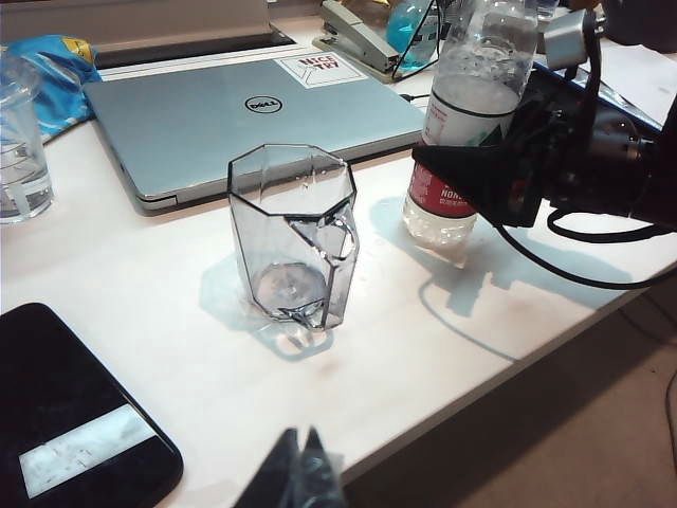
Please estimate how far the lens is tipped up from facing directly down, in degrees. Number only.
47
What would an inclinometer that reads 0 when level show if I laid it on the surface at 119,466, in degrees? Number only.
2
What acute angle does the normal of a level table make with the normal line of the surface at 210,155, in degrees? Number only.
1
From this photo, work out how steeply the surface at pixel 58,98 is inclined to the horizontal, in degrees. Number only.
41
